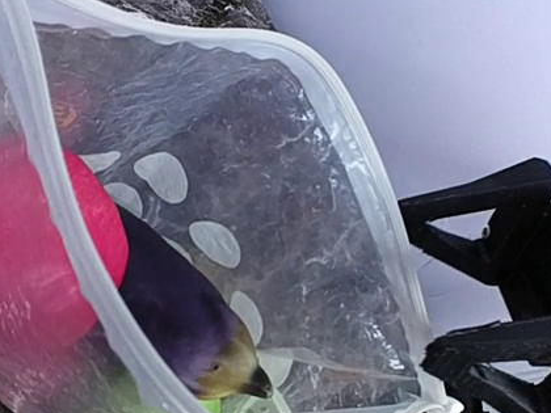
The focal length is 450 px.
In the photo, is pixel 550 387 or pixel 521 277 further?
pixel 521 277

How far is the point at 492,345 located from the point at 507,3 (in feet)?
2.164

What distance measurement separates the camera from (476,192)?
16.9cm

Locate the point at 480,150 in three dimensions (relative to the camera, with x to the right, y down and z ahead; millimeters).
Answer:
(325, -93, 663)

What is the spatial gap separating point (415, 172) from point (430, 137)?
2.61 inches

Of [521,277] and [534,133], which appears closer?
[521,277]

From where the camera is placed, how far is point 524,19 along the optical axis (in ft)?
1.908

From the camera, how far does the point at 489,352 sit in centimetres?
12.4

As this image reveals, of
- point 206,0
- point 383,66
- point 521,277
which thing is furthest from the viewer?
point 383,66

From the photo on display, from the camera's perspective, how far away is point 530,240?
0.601 ft

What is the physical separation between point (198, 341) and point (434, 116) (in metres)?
0.626

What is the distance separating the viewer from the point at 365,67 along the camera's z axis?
0.740 m

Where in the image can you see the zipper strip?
[319,67]

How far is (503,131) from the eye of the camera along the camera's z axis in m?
0.638

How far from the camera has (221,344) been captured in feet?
0.599

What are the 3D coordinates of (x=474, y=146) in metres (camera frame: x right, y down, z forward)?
(0.316, -0.100, 0.669)

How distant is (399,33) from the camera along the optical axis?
0.695m
